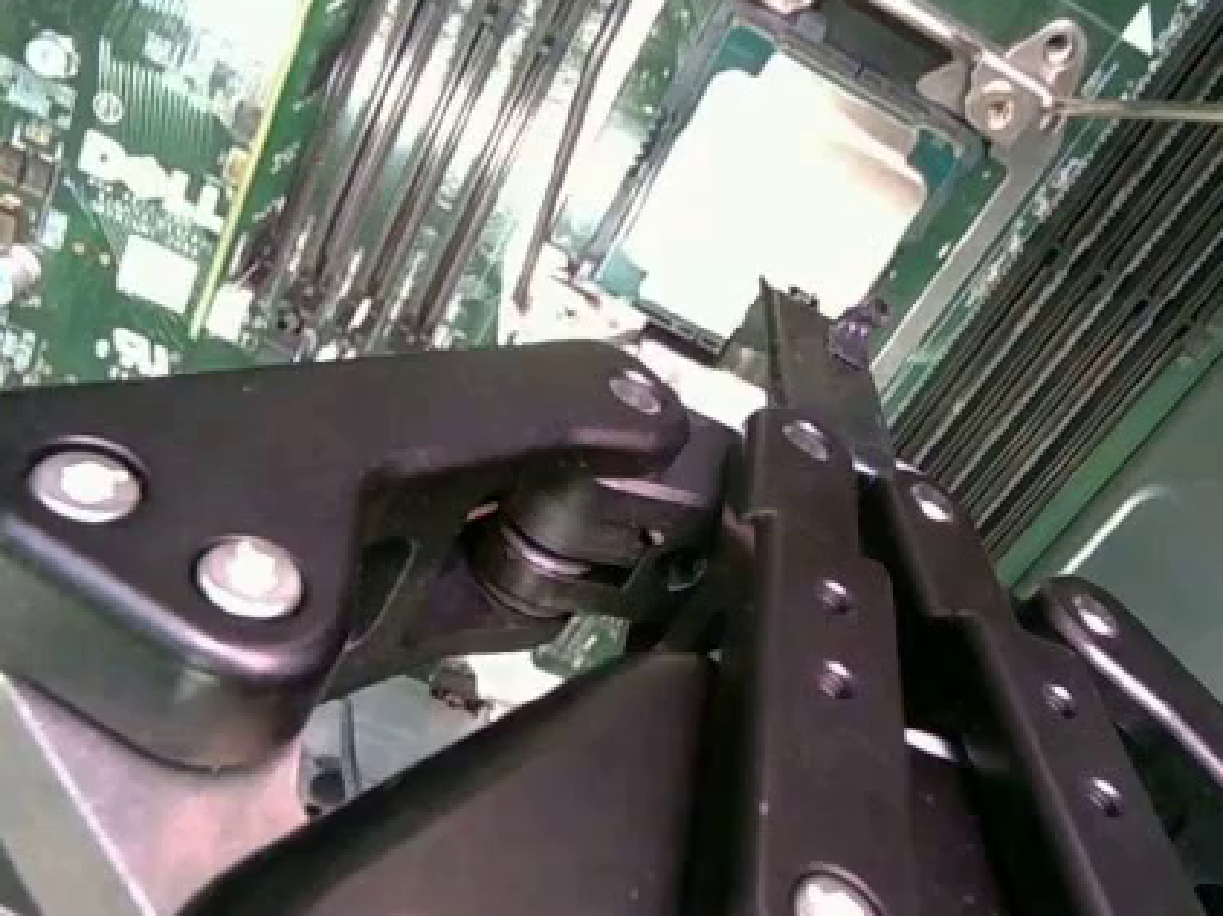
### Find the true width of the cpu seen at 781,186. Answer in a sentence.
I'd say 4.2 cm.

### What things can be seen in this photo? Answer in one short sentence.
A black gripper, a green circuit board, a shiny metal-topped processor in its socket, and rows of long dark slots are in view.

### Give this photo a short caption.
Robot gripper over a computer motherboard

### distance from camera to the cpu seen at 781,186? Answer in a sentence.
The cpu seen at 781,186 sits about 19.5 cm away.

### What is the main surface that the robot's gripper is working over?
A green circuit board

